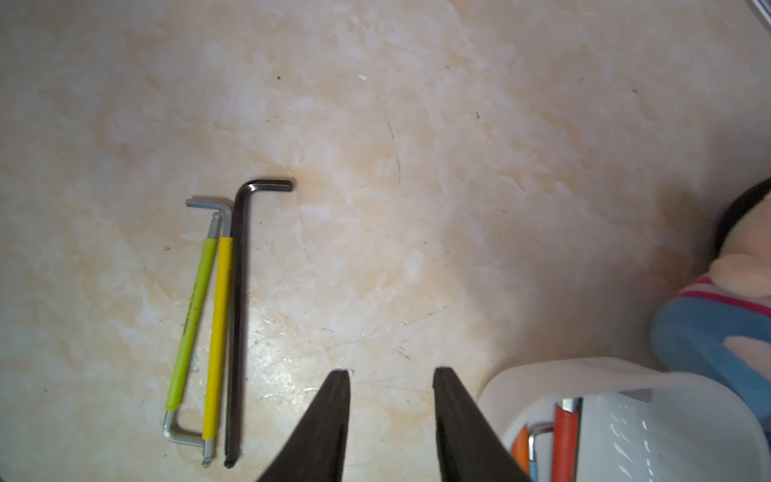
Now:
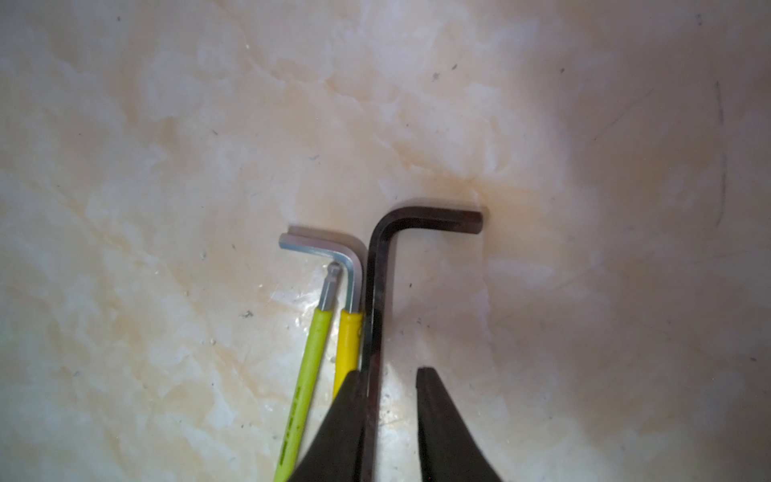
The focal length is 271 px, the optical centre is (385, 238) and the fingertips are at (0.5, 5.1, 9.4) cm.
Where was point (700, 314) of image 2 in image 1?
[399, 224]
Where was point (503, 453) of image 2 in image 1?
[316, 311]
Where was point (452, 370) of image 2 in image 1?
[286, 267]
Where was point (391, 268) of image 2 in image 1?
[249, 214]
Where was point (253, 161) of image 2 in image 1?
[173, 163]
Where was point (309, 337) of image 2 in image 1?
[202, 253]
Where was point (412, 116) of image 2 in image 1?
[257, 139]
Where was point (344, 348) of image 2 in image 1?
[223, 258]
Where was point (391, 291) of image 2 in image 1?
[250, 226]
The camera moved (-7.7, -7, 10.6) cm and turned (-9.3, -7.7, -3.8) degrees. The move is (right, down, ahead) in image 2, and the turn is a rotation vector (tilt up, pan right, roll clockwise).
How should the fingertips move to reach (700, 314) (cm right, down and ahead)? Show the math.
Match in image 1: (399, 224)
Lens distortion: small
Corrected for the turn = (399, 224) rotated by (9.3, 7.7, 3.8) degrees = (439, 181)
Parallax in x = 439 - 700 = -261 px
Pixels from centre = 439 - 385 = 54 px
Depth = (focal length · move right - pixels from centre · move ahead) / parallax = (271 · (-7.7) - 54 · 10.6) / (-261) = (-2086.7 - 572.4) / (-261) = -2659.1 / (-261) = 10.2 cm
Right of the camera ≈ 11.9 cm
Down from the camera ≈ 2.7 cm
Offset = (right, down, depth) - fingertips = (11.9, 2.7, 10.2) - (0.5, 5.1, 9.4) = (11.4, -2.4, 0.8) cm
If I closed now, would that point be between the fingertips? no
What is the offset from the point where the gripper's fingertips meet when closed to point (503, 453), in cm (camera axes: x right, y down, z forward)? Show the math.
Match in image 1: (316, 311)
Lens distortion: small
Corrected for the turn = (316, 311) rotated by (9.3, 7.7, 3.8) degrees = (352, 261)
Parallax in y = 261 - 453 = -192 px
Pixels from centre = 261 - 238 = 23 px
Depth = (focal length · move down - pixels from centre · move ahead) / parallax = (271 · (-7) - 23 · 10.6) / (-192) = (-1897 - 243.8) / (-192) = -2140.8 / (-192) = 11.2 cm
Right of the camera ≈ 4.9 cm
Down from the camera ≈ 8.3 cm
Offset = (right, down, depth) - fingertips = (4.9, 8.3, 11.2) - (0.5, 5.1, 9.4) = (4.4, 3.2, 1.8) cm
If I closed now, would that point be between the fingertips? no
